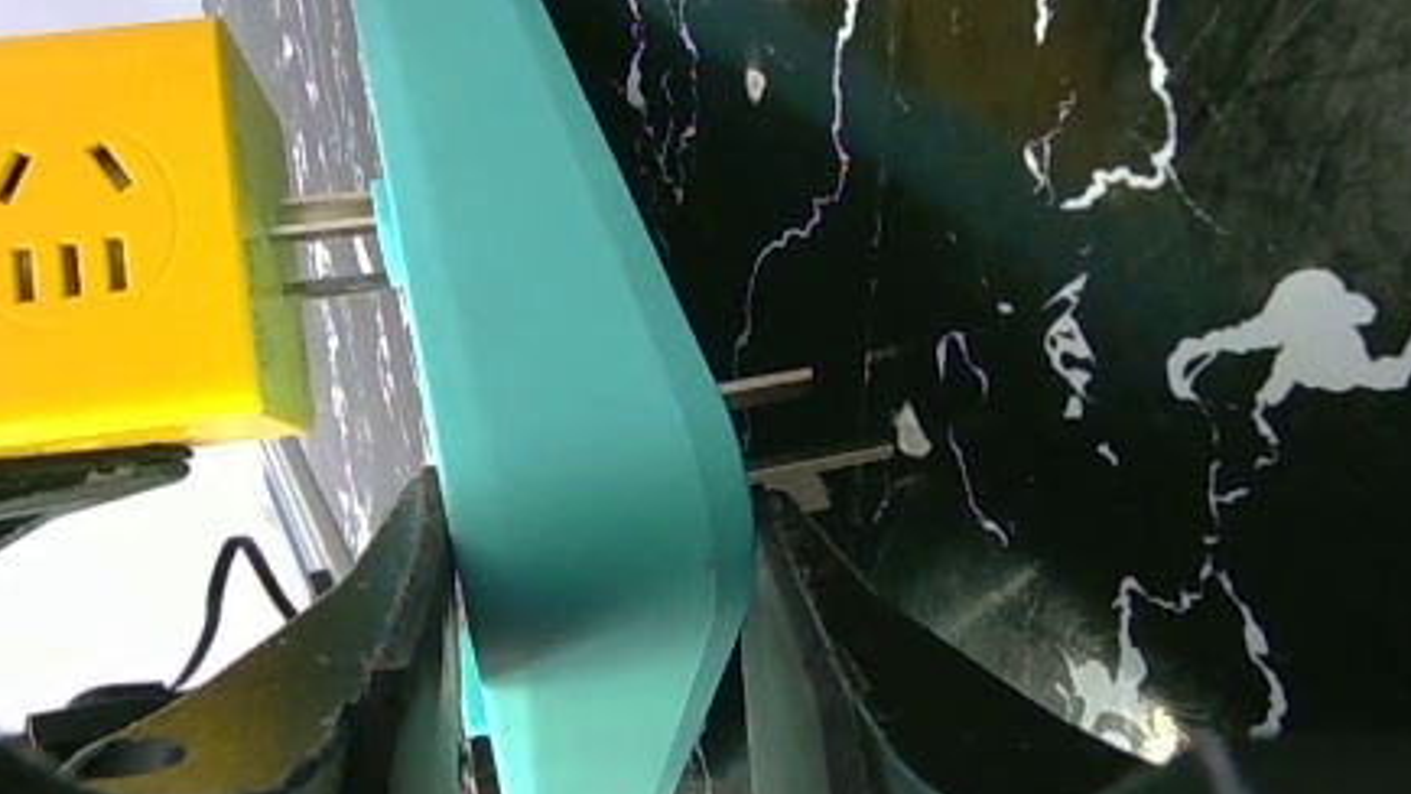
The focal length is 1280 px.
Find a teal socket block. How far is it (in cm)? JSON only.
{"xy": [599, 512], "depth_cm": 12.6}
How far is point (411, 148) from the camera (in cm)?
17.0
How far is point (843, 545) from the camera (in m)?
0.122
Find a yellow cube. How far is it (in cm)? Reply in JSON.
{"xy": [56, 271], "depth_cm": 17.7}
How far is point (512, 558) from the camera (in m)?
0.126
